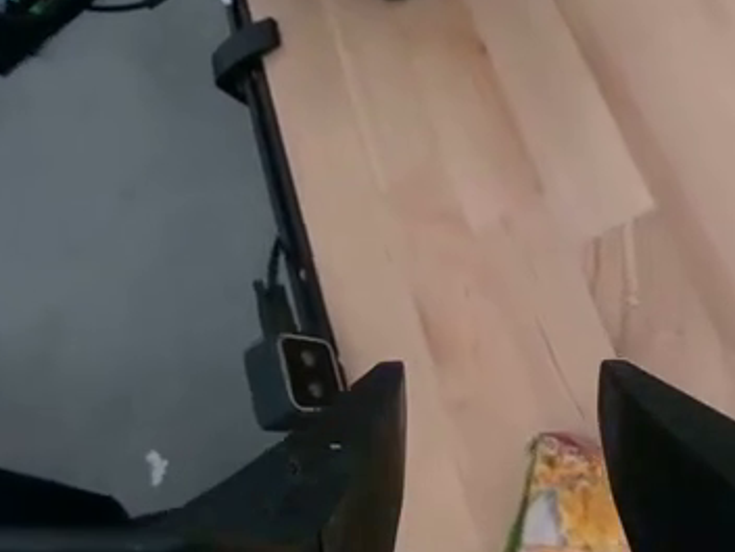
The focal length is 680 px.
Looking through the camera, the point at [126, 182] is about 77 in away.
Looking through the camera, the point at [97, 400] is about 71 in away.
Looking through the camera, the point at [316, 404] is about 14 in away.
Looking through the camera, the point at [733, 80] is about 12 in away.
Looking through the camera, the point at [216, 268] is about 66 in away.
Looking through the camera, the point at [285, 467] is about 3 in away.
